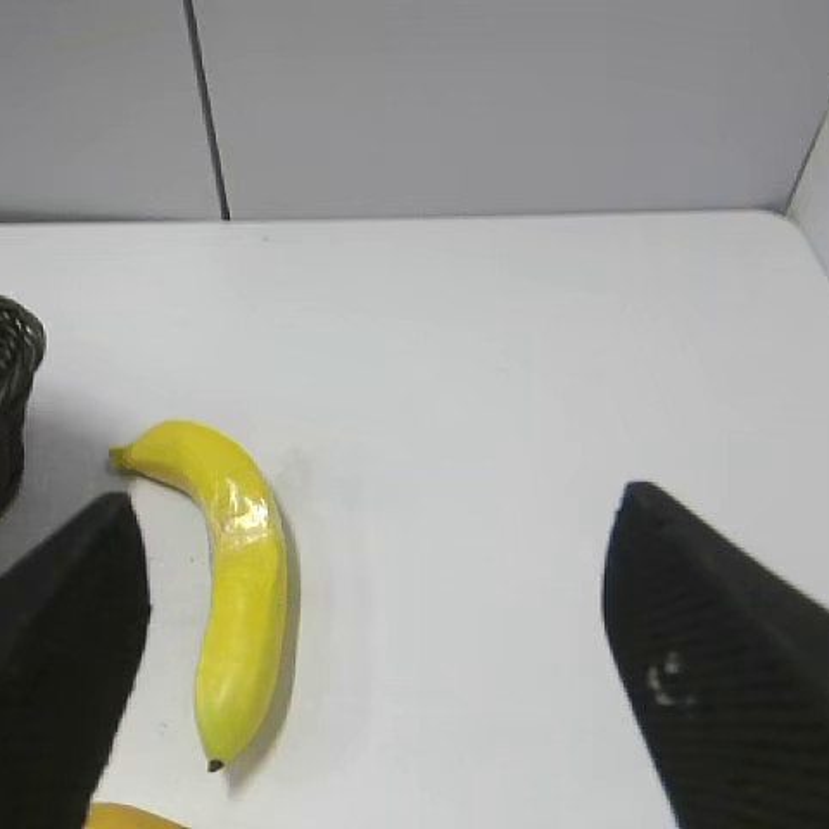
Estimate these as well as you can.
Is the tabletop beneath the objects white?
Yes, the tabletop is white.
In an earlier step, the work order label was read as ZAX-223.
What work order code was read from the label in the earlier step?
ZAX-223
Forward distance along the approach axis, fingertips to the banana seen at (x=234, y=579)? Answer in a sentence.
Moving straight along its axis, the tool tip reaches the level of the banana seen at (x=234, y=579) after 193mm.
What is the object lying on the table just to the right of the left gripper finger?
It is a yellow banana.
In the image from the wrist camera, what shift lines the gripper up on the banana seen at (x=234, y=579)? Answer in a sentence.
Pointing the fingers straight at the banana seen at (x=234, y=579) calls for a shift of 59mm to the left and 150mm down.
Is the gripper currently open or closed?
The gripper is open.
